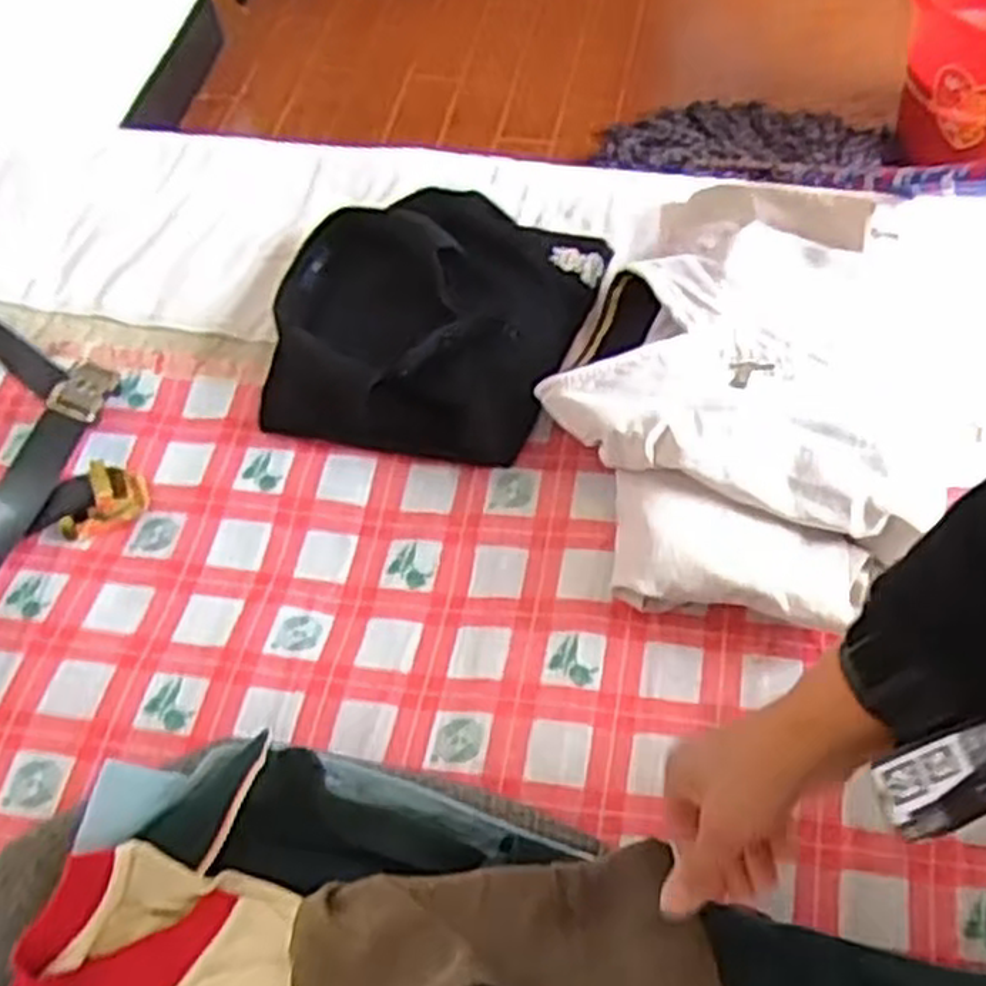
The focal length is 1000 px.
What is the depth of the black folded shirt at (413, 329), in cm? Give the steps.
Opposite edges: (273, 301), (596, 301)
Actual span ≈ 26.5 cm
Apparent span = 596 − 273 = 323 px
Depth = focal length × actual span / apparent span = 1000 × 26.5 / 323 = 82.0 cm
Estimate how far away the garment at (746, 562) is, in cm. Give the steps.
Opposite edges: (615, 536), (879, 572)
Actual span ≈ 18.3 cm
Apparent span = √((879 − 615)² + (572 − 536)²) = 266 px
Depth = focal length × actual span / apparent span = 1000 × 18.3 / 266 = 68.8 cm
